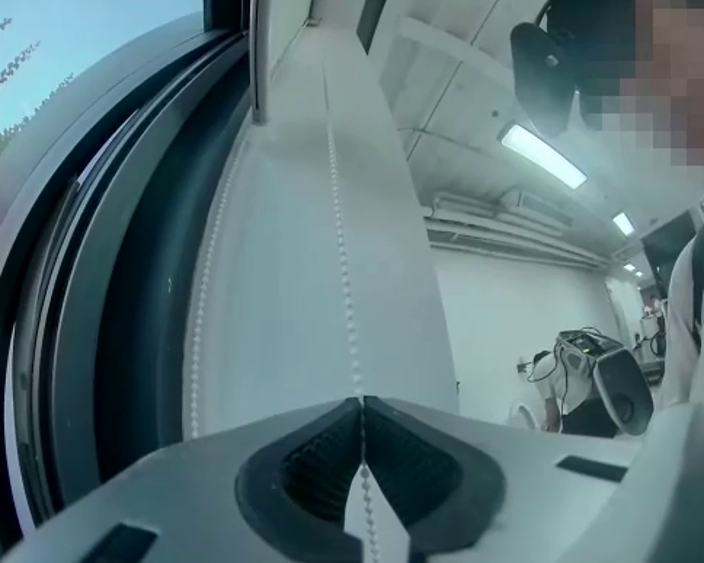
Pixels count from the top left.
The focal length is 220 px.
**Let me know the depth of the spot at (275, 397). Use inches.**
5.6

**The spot at (394, 409) — depth, in inches?**
3.4

**Which one is farther, camera-wise: the spot at (426, 178) or the spot at (330, 269)?**
spot at (426, 178)

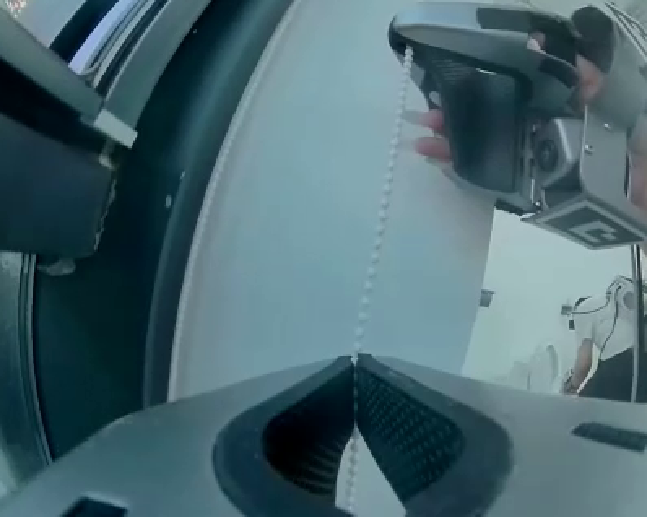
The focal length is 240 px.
**Let me know the depth of the spot at (485, 230). Use inches.**
6.6

**The spot at (454, 221) — depth, in inches?**
6.6

**Which one is farther, camera-wise: the spot at (179, 163) or the spot at (548, 361)?**
spot at (548, 361)

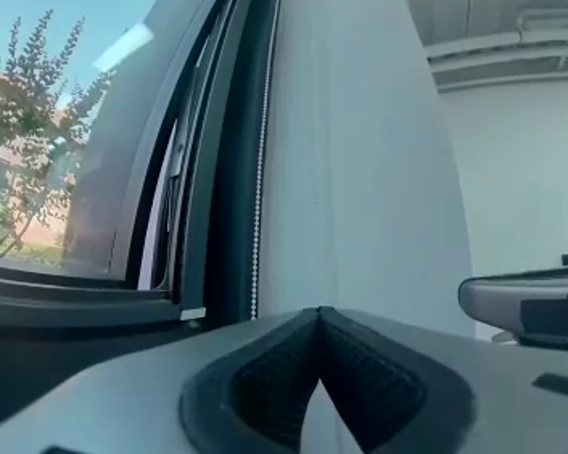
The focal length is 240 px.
**Let me know the depth of the spot at (271, 137). Use inches.**
12.6

**The spot at (533, 202) — depth, in inches?**
43.9

**Which one is farther, camera-wise: the spot at (412, 10) or the spot at (264, 198)?**
spot at (412, 10)

